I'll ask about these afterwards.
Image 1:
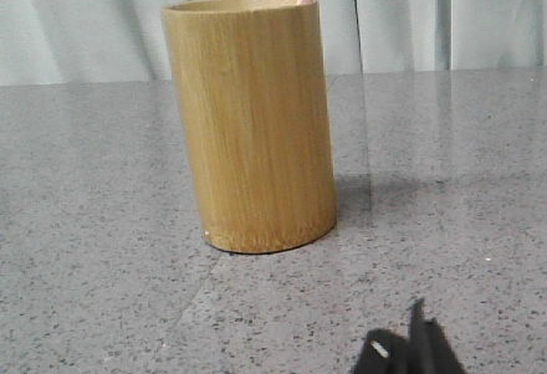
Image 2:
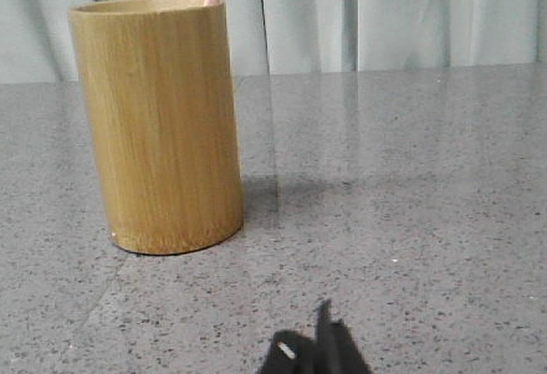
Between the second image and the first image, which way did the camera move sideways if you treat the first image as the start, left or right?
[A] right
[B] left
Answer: [A]
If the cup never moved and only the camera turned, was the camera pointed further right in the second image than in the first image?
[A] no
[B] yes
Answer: [B]
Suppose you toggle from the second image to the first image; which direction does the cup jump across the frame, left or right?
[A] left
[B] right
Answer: [B]
